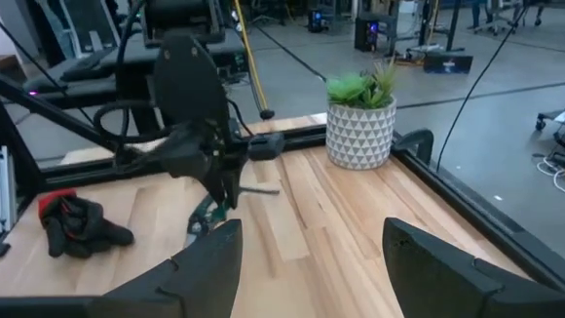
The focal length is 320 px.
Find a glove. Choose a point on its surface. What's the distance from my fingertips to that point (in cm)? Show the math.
Where the fingertips would meet: at (315, 231), depth ≈ 10.9 cm
Glove: at (83, 234), depth ≈ 46.1 cm
Forward = object depth − fingertip depth = 46.1 − 10.9 = 35.2 cm
Right of the fingertips ≈ -30.8 cm
Down from the fingertips ≈ 6.5 cm
Total distance = √(forward² + right² + down²) = √(35.2² + (-30.8)² + 6.5²) = 47.2 cm
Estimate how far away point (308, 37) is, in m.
6.505
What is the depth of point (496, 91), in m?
3.375
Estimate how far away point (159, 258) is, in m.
0.459
